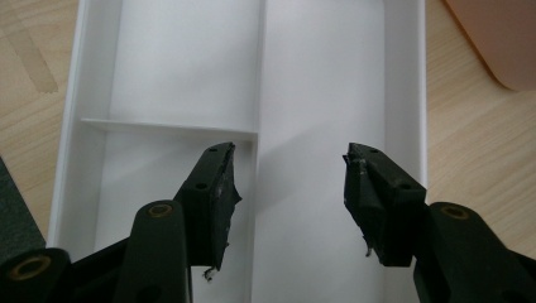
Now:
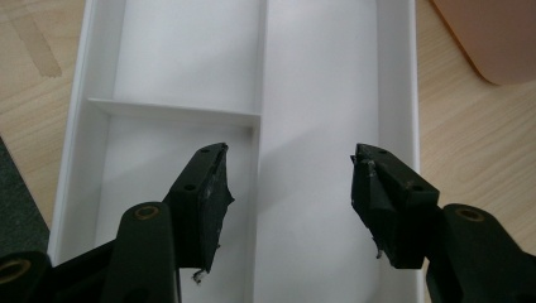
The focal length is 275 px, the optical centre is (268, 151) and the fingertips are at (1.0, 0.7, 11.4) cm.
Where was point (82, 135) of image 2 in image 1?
[76, 155]
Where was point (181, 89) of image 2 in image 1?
[178, 102]
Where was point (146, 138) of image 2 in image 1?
[142, 153]
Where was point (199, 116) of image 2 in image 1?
[195, 131]
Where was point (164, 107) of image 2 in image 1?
[159, 125]
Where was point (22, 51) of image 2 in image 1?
[18, 66]
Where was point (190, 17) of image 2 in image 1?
[187, 25]
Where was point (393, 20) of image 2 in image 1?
[403, 22]
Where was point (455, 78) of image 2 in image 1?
[469, 84]
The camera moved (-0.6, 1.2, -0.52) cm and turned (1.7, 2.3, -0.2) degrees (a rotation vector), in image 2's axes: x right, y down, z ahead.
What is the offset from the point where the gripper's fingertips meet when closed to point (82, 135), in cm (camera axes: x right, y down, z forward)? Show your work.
Match in image 1: (76, 155)
Lens distortion: small
Corrected for the turn = (76, 155) rotated by (-1.7, -2.3, 0.2) degrees = (59, 163)
Shift in y = 163 - 135 = 28 px
Pixels from centre = 163 - 151 = 12 px
Depth = (focal length * move down - pixels from centre * move ahead) / shift = (275 * 1.2 - 12 * (-0.52)) / 28 = (330 - (-6.24)) / 28 = 336.24 / 28 = 12.0 cm
Right of the camera = (x - centre x) * depth / focal length = (82 - 268) * 12.0 / 275 = -8.1 cm
Down from the camera = (y - centre y) * depth / focal length = (135 - 151) * 12.0 / 275 = -0.7 cm
Offset = (right, down, depth) - fingertips = (-8.1, -0.7, 12.0) - (1.0, 0.7, 11.4) = (-9.1, -1.4, 0.6) cm
Would closing now pinch that exact spot? no
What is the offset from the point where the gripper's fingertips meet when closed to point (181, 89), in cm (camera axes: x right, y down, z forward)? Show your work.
Match in image 1: (178, 102)
Lens distortion: small
Corrected for the turn = (178, 102) rotated by (-1.7, -2.3, 0.2) degrees = (166, 109)
Shift in y = 109 - 89 = 20 px
Pixels from centre = 109 - 151 = -42 px
Depth = (focal length * move down - pixels from centre * move ahead) / shift = (275 * 1.2 - (-42) * (-0.52)) / 20 = (330 - 21.84) / 20 = 308.16 / 20 = 15.4 cm
Right of the camera = (x - centre x) * depth / focal length = (181 - 268) * 15.4 / 275 = -4.9 cm
Down from the camera = (y - centre y) * depth / focal length = (89 - 151) * 15.4 / 275 = -3.5 cm
Offset = (right, down, depth) - fingertips = (-4.9, -3.5, 15.4) - (1.0, 0.7, 11.4) = (-5.9, -4.2, 4.0) cm
Would closing now pinch that exact spot? no
